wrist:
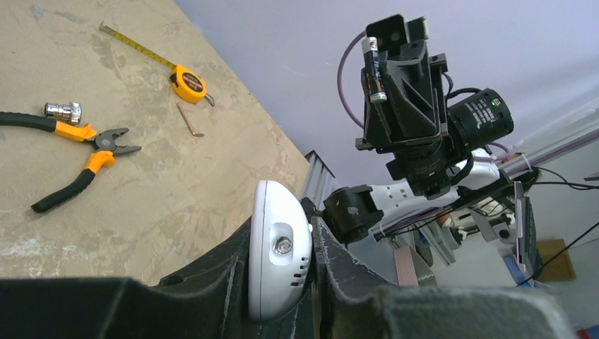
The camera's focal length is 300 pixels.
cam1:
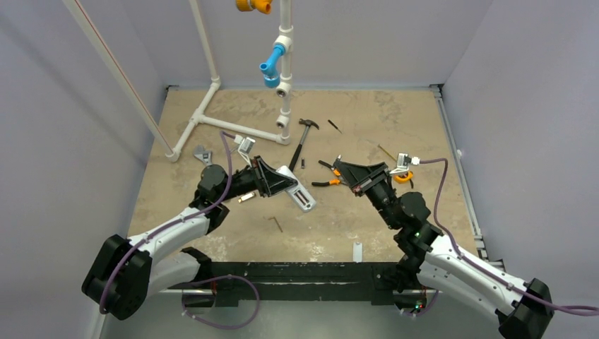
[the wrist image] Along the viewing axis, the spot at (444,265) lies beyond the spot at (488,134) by 109.6 cm.
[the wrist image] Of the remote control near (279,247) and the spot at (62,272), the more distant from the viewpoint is the spot at (62,272).
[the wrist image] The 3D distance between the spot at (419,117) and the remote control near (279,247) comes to 18.1 cm.
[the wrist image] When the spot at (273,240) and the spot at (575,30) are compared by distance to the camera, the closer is the spot at (273,240).
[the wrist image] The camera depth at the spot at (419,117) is 23.2 cm.
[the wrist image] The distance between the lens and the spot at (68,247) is 26.6 cm.
